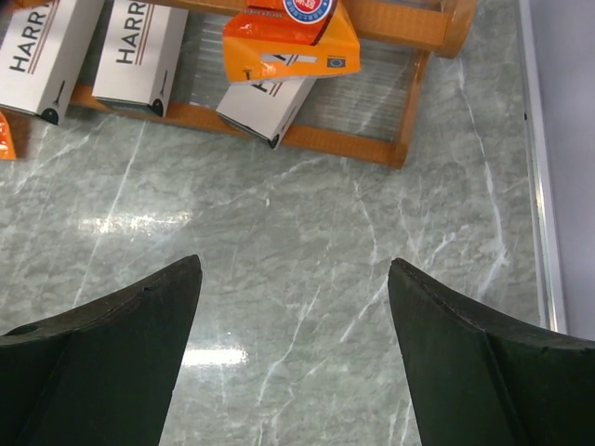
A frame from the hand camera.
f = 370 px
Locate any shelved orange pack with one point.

(x=289, y=42)

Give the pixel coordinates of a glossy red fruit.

not in the image

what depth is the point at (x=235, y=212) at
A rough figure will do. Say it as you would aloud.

three hundred seventy-six millimetres

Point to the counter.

(x=307, y=214)

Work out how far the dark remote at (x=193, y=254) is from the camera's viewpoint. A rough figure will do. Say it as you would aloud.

no dark remote in this image

